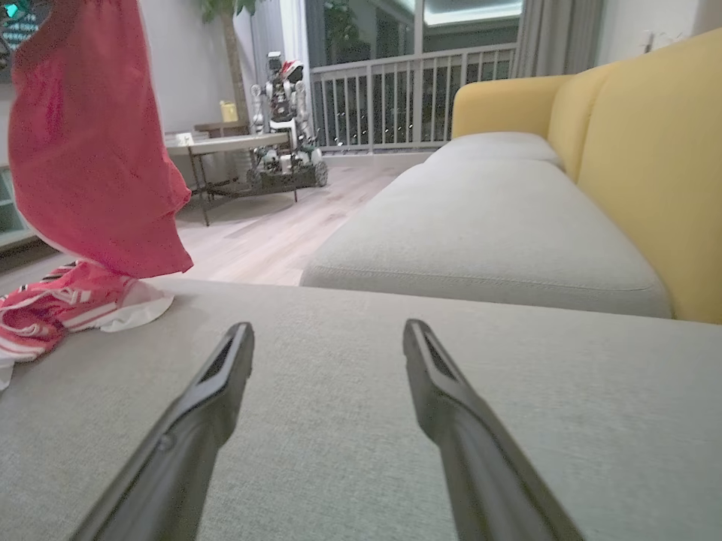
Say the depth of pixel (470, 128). Close to 108.9 inches.
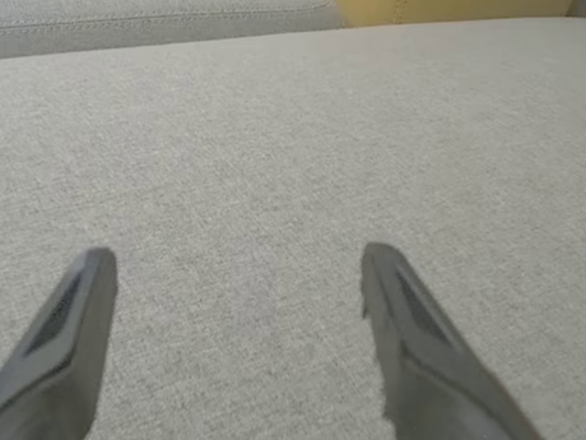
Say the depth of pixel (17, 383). Close to 2.8 inches.
